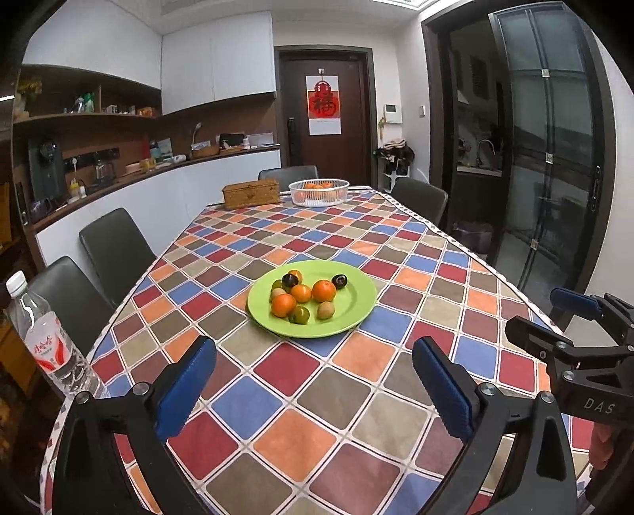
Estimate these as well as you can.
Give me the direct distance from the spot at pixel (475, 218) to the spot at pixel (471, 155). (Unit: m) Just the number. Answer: 0.873
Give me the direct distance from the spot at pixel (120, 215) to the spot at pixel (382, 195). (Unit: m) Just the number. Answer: 1.297
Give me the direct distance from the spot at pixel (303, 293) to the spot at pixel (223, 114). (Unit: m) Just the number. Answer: 2.227
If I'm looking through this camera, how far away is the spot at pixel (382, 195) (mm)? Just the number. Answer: 1066
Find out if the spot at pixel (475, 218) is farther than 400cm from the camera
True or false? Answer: false
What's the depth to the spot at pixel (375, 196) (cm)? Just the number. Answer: 107.7
